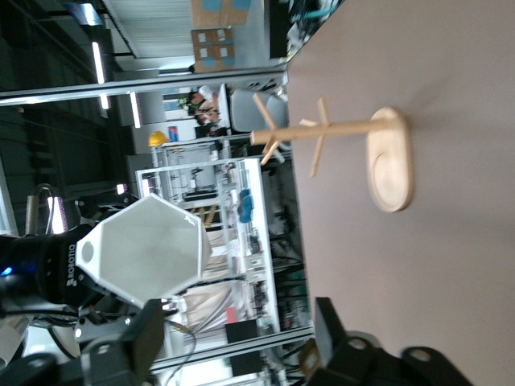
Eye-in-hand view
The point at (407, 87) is 0.0 centimeters above the tabletop.
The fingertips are 38.0 centimeters off the tabletop.
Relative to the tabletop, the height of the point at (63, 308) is 51.9 centimeters.
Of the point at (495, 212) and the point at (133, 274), the point at (133, 274) is higher.
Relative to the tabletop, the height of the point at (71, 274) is 50.8 centimeters.
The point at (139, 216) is 44.3 centimeters above the tabletop.
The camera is 38.9 centimeters above the tabletop.
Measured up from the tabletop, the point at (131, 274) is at 45.1 centimeters.
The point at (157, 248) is 43.1 centimeters above the tabletop.
